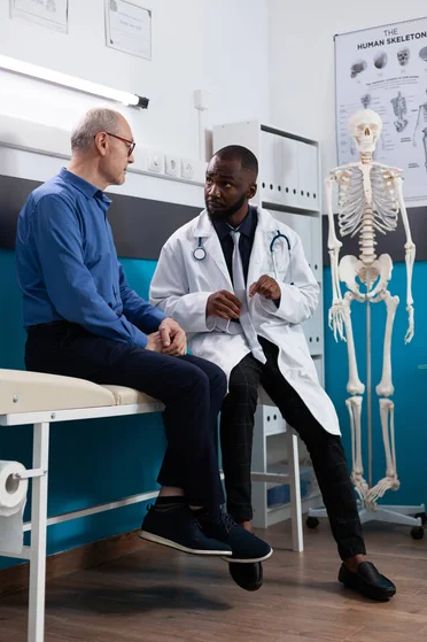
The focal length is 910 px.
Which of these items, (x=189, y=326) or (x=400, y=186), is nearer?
(x=189, y=326)

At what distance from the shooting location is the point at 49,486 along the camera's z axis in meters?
2.80

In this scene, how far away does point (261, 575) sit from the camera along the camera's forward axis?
8.33 feet

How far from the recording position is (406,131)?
12.6ft

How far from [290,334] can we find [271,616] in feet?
3.16

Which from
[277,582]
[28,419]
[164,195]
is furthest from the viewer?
[164,195]

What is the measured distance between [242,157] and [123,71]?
0.60 metres

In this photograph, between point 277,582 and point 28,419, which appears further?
point 277,582

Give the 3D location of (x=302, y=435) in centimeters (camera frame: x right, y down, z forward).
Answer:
(28, 36, 283)

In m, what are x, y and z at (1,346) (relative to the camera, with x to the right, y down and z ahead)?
(-0.62, 0.07, 2.65)

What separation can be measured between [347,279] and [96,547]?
4.66 ft

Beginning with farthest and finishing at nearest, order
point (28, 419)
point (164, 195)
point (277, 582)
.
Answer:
point (164, 195) → point (277, 582) → point (28, 419)

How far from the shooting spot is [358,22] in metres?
3.95

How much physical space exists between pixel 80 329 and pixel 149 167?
976mm

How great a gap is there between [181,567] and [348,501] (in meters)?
0.62

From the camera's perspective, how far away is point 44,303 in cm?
247

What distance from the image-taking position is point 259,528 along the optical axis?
3.61 metres

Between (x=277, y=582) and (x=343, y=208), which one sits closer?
(x=277, y=582)

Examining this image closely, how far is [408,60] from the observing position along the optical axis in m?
3.82

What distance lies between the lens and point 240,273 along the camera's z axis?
3026 millimetres

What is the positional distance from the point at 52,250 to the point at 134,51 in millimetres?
1251

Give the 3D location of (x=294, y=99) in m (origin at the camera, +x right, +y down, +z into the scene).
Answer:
(0.37, -1.01, 4.11)

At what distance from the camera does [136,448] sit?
3209mm
